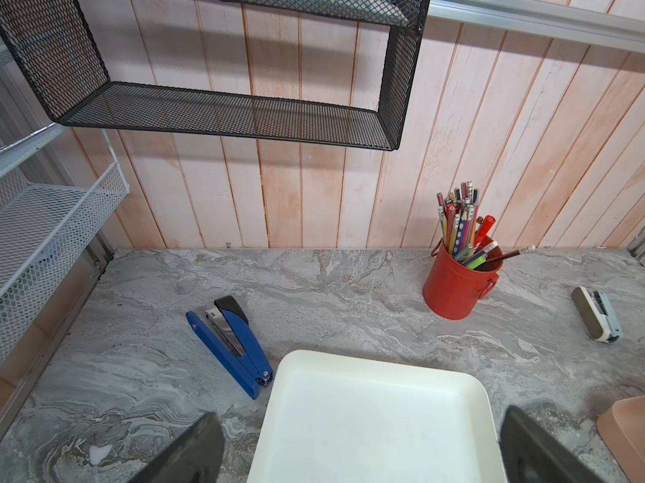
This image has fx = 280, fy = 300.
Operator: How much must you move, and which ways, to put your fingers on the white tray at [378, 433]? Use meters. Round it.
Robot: right 0.02 metres, down 0.24 metres, forward 0.16 metres
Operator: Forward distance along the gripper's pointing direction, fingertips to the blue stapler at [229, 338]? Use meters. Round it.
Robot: 0.23 metres
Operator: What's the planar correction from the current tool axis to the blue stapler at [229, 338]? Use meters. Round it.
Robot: left 0.18 metres, down 0.17 metres
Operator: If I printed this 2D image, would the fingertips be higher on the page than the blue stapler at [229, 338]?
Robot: no
